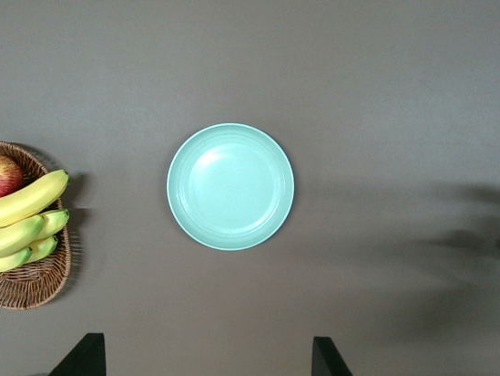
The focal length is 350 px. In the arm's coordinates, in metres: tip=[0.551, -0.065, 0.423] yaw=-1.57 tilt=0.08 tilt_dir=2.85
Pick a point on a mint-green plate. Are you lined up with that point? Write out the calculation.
Mint-green plate: at (229, 173)
Where the gripper would land: (230, 219)
Error right in the picture ≈ 0.000 m
Error up in the picture ≈ 0.074 m
Picture right, in the arm's axes = (cos(yaw), sin(yaw)) = (cos(-1.57), sin(-1.57)) = (0.001, -1.000)
Picture up, in the arm's axes = (-sin(yaw), cos(yaw)) = (1.000, 0.001)
Move = error right · picture right + error up · picture up = 0.000 · (0.001, -1.000) + 0.074 · (1.000, 0.001) = (0.074, 0.000) m
Target = tip + move = (0.551, -0.065) + (0.074, 0.000) = (0.625, -0.065) m
Distance to move = √(0.074² + 0.000²) = 0.074 m
Lined up (within 0.02 m)? 0.074 ≥ 0.02, so no
